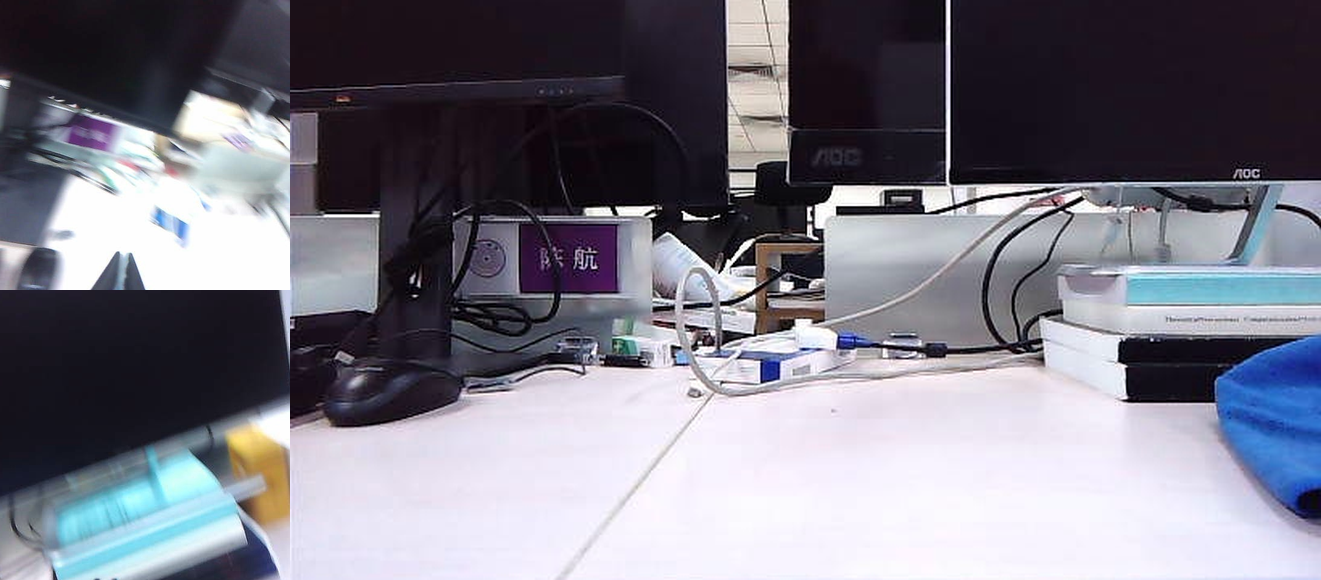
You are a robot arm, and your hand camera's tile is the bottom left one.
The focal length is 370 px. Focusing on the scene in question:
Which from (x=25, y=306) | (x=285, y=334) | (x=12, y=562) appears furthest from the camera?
(x=12, y=562)

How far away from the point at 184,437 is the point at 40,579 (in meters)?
0.35

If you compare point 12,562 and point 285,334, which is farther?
point 12,562

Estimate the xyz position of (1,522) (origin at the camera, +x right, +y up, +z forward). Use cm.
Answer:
(-25.7, -15.7, 67.2)

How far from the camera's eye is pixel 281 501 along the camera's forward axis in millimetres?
582

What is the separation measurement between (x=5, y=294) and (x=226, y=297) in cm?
26.3

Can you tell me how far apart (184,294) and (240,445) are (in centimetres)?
24.5

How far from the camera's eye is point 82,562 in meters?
0.48

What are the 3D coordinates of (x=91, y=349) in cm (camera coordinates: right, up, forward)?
(-6.5, 10.4, 45.3)

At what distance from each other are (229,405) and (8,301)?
12.23 inches

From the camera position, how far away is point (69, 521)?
57.4cm

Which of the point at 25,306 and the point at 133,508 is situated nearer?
the point at 25,306

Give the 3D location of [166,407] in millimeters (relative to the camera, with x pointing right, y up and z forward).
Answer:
(29, 38, 504)

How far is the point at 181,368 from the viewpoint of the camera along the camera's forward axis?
0.49m

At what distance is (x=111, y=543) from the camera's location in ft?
1.58

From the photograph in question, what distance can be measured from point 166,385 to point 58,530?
26.7cm

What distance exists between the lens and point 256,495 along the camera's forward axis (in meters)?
0.57

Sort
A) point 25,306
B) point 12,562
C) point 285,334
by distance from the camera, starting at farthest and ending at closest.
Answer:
1. point 12,562
2. point 285,334
3. point 25,306

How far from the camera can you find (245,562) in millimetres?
487

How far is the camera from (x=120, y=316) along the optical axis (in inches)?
17.72

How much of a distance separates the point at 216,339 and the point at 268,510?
277 millimetres

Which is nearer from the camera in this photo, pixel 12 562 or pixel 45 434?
pixel 45 434

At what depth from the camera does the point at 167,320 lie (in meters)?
0.47
